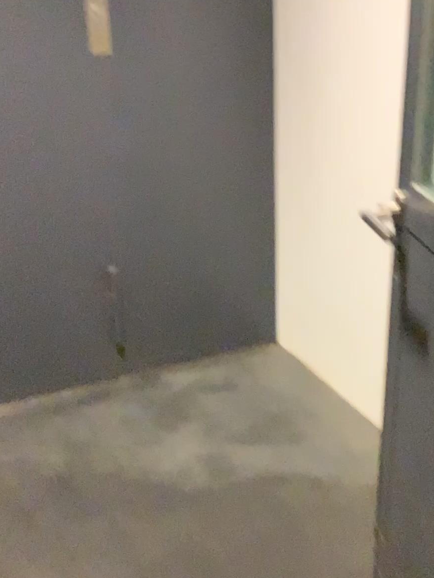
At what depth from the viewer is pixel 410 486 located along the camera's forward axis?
1568 millimetres

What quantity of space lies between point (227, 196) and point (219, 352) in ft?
2.10

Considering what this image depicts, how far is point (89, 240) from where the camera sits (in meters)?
2.83

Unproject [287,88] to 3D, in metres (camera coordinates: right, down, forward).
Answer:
(0.24, -0.69, 2.82)

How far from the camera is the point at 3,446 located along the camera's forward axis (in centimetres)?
265

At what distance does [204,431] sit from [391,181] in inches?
40.5

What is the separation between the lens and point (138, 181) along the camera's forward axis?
2827mm

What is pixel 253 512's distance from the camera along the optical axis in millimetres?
2249

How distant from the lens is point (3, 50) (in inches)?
99.2

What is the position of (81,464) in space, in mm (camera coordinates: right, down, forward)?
(-428, 556, 2525)

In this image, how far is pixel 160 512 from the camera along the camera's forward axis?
2.27m

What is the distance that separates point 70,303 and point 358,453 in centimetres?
114

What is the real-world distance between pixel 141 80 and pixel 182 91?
150 mm

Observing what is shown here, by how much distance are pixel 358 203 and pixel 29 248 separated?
3.64 feet

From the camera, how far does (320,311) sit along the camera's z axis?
9.49 feet

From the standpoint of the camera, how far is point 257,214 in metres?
3.05

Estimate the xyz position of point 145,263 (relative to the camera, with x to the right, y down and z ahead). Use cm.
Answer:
(-26, -9, 294)
